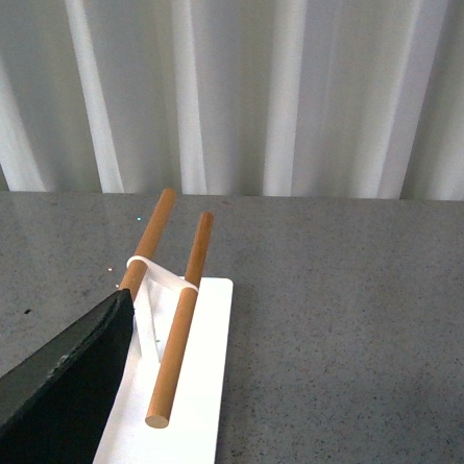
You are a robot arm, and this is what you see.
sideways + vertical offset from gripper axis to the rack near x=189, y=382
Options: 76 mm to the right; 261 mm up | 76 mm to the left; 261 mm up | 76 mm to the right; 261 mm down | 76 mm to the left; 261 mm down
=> 76 mm to the left; 261 mm down
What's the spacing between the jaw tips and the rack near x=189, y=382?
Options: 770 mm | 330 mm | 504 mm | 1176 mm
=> 330 mm
